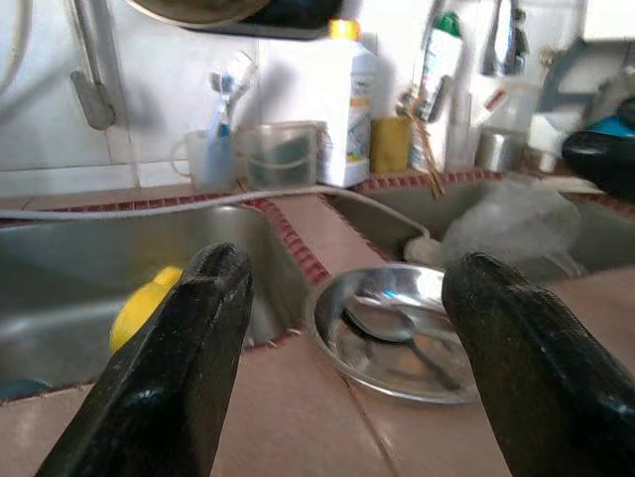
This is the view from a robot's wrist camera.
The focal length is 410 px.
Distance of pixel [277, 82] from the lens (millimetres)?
614 mm
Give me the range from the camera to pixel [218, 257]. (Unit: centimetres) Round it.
9 cm
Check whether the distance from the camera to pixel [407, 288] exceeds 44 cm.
No
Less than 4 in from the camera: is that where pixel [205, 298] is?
Yes
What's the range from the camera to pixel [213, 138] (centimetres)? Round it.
55 cm
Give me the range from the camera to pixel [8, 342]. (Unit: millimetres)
501 mm
